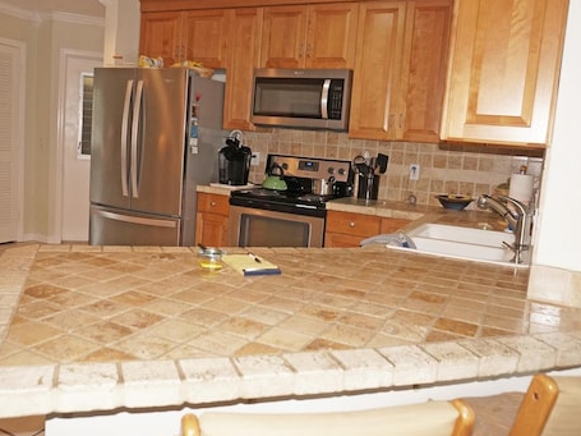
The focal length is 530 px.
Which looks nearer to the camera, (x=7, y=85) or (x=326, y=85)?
(x=326, y=85)

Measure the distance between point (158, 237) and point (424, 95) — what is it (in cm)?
215

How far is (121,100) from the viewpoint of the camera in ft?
13.0

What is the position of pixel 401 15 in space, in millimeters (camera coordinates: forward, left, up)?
(3550, -744, 1358)

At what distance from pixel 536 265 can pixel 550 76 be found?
1.81ft

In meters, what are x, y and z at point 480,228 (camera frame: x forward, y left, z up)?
(2.92, -1.03, -0.05)

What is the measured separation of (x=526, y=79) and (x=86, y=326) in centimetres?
139

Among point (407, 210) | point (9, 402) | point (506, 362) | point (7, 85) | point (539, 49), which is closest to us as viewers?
point (9, 402)

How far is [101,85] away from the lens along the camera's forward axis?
13.4 ft

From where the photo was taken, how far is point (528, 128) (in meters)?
1.62

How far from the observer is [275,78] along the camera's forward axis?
3870 millimetres

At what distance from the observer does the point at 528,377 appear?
1421mm

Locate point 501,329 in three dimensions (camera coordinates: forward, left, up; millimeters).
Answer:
(1231, -478, -252)

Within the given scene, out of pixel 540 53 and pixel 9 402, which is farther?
pixel 540 53

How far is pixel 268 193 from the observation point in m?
3.83

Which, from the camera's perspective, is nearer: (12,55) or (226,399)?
(226,399)

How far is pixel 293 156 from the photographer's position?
13.9ft

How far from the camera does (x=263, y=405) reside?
121 cm

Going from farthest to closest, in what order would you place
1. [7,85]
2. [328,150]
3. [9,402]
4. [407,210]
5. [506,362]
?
[7,85] → [328,150] → [407,210] → [506,362] → [9,402]

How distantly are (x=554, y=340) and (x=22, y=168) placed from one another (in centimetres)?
571

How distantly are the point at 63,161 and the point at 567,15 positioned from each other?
5.32 meters

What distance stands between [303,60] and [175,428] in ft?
10.3

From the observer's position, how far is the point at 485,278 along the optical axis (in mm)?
1730
